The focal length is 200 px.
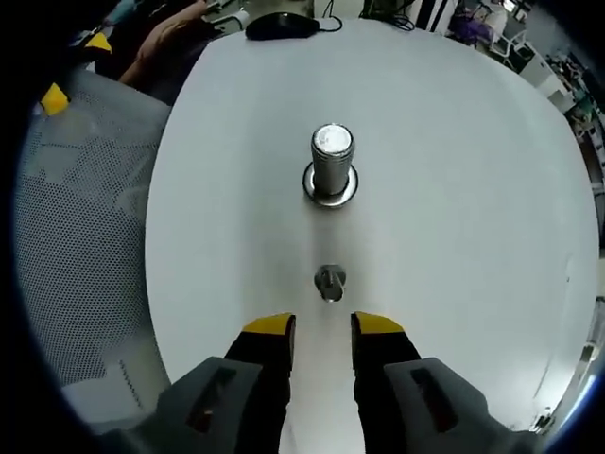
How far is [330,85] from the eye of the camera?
0.167 metres

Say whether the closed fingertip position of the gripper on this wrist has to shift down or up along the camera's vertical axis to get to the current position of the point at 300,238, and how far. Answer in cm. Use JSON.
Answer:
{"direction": "up", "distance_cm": 4.5}

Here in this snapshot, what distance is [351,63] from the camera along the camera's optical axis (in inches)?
6.83

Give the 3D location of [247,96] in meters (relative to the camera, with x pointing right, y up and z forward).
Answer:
(-0.071, 0.136, 0.171)

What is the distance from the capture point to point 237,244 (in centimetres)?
14.6

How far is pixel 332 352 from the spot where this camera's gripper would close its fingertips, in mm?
43

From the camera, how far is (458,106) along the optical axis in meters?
0.160

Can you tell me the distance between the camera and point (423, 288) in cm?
13.3

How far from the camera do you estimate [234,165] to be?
0.157 metres

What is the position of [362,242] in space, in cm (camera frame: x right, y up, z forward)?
(3.5, -1.3, 14.1)

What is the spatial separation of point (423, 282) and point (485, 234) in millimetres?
84

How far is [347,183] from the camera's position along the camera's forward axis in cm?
12.7

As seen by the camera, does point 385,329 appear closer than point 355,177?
Yes

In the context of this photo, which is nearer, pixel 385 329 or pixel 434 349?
pixel 385 329

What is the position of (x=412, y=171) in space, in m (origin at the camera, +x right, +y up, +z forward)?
(0.082, 0.044, 0.148)

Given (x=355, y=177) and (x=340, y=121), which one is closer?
(x=355, y=177)

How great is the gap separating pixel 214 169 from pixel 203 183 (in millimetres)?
16

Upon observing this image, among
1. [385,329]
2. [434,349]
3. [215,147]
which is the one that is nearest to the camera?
[385,329]

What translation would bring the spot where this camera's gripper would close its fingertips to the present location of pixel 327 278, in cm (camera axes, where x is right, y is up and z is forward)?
(-0.3, 1.9, 0.1)

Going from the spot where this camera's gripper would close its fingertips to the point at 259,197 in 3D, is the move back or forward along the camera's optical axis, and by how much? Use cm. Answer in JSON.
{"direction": "forward", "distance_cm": 2.3}

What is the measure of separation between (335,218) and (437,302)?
109 millimetres

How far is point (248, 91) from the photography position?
17.2cm

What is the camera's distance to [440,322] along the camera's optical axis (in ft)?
0.418

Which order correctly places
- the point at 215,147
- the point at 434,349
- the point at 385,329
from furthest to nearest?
the point at 215,147, the point at 434,349, the point at 385,329

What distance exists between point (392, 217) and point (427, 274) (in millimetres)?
55

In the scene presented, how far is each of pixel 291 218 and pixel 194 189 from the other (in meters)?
0.097
